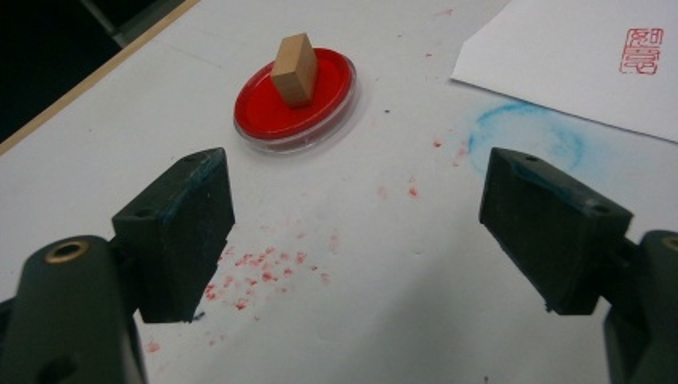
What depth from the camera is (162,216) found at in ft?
0.230

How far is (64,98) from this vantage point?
1.354 feet

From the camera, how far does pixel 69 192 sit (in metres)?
0.254

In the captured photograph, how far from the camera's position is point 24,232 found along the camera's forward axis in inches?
9.60

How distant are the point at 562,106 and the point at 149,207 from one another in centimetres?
17.1

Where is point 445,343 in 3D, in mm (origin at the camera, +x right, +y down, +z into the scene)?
(37, 52, 120)

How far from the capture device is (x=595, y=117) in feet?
0.489

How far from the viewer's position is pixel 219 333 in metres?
0.150

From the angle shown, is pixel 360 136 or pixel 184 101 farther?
pixel 184 101

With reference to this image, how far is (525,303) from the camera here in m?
0.119

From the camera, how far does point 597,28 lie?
177 mm

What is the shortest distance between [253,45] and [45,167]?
0.202 m

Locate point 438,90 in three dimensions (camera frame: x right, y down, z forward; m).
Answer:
(0.054, -0.056, 0.189)

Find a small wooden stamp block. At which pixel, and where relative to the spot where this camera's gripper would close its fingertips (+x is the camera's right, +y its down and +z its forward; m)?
(293, 69), offset (-0.028, -0.058, 0.070)

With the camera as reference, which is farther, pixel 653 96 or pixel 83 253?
pixel 653 96

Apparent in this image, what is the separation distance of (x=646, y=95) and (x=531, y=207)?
11.3 cm

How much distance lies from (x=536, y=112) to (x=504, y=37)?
2.39 inches

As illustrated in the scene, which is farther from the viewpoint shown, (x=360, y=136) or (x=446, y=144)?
(x=360, y=136)

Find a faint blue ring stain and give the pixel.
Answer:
(525, 136)
